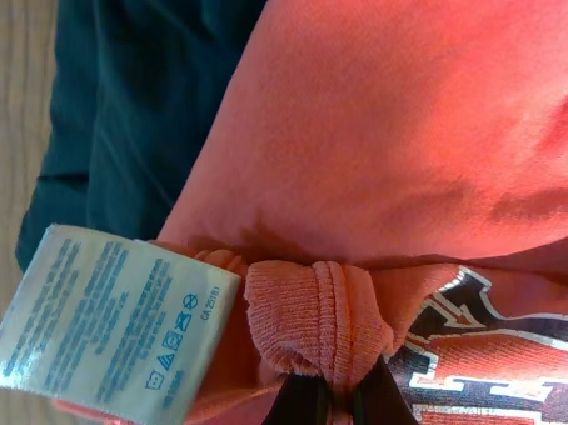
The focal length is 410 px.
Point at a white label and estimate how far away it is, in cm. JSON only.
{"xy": [106, 339], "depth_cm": 8.1}
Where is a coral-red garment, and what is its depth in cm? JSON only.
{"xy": [468, 170], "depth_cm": 9.3}
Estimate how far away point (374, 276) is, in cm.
9.6
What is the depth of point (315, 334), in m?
0.08
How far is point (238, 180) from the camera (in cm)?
9.2
